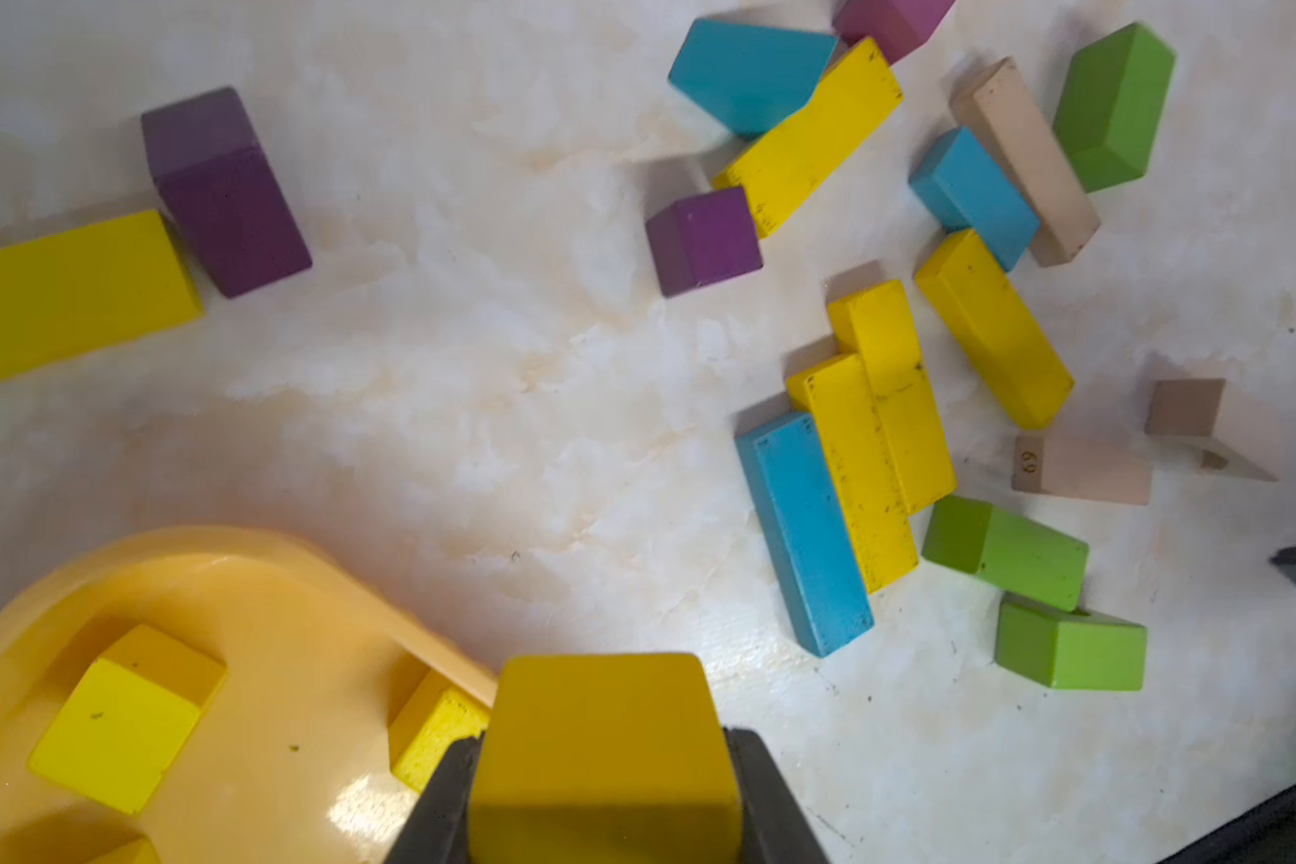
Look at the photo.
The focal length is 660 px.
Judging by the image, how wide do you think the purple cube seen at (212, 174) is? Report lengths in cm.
About 3.0 cm.
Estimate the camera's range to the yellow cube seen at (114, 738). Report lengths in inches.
Its depth is about 6.7 in.
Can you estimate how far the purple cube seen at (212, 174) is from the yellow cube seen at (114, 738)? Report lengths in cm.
Looks like 14.4 cm.
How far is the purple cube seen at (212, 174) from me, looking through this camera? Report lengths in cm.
The depth is 18.2 cm.
